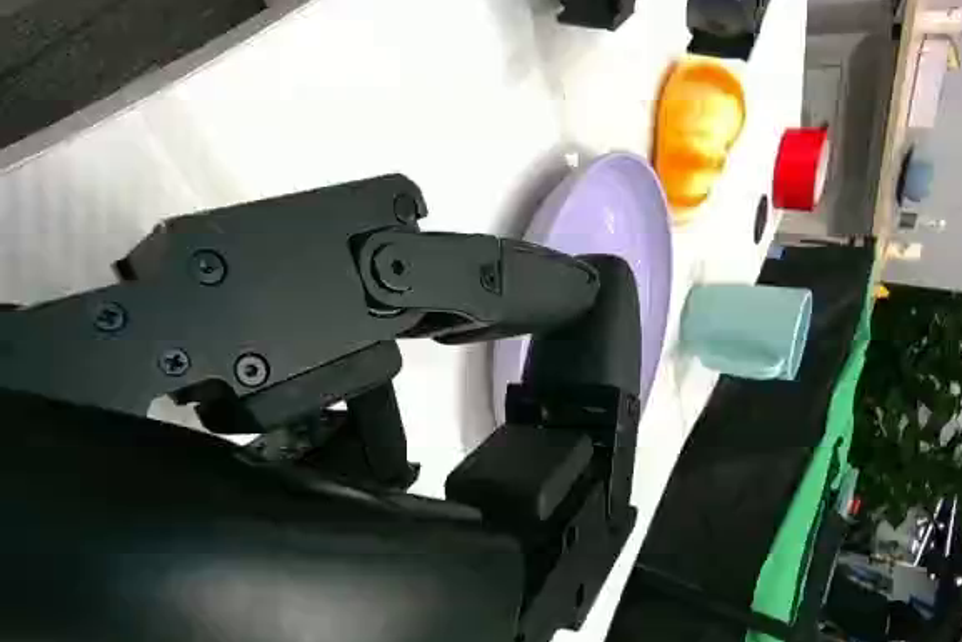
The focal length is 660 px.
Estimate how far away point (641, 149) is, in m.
0.407
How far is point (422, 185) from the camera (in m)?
0.240
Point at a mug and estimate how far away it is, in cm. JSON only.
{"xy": [742, 329], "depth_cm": 53.3}
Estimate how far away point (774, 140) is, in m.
0.722
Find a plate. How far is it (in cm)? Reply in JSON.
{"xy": [626, 225], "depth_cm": 38.8}
